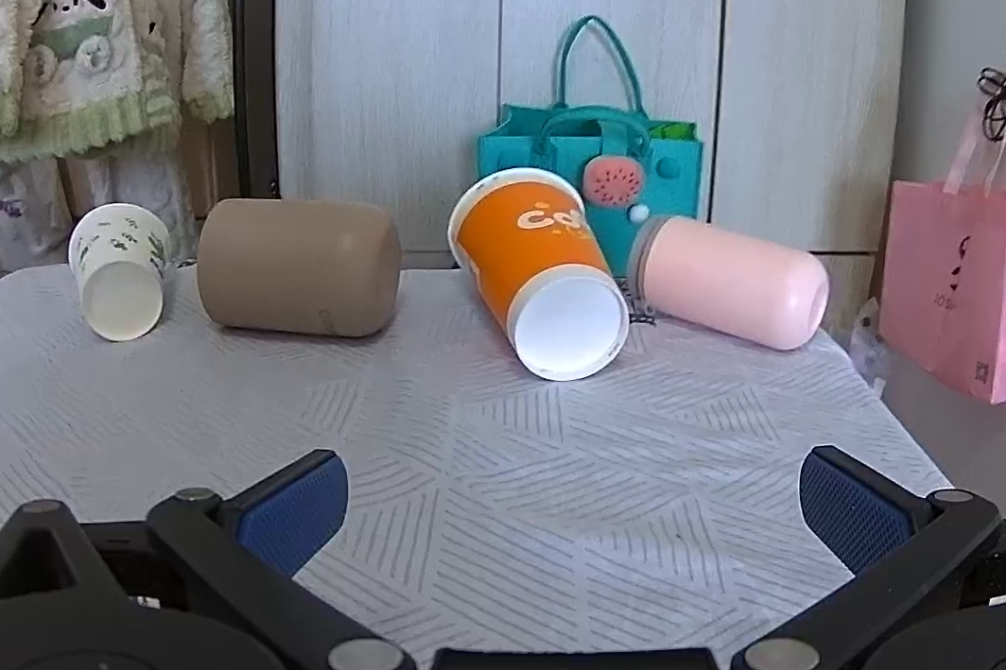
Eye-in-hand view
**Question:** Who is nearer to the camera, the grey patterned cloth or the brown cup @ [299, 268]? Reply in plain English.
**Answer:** The grey patterned cloth, by the look of it.

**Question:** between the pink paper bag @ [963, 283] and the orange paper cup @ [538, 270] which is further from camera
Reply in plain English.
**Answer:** The pink paper bag is further away.

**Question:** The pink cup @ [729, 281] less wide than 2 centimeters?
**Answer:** no

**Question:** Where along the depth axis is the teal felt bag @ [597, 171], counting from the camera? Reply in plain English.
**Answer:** About 89.0 centimeters from the camera.

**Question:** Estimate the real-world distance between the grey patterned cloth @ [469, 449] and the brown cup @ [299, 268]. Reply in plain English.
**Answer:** Approximately 14.5 centimeters.

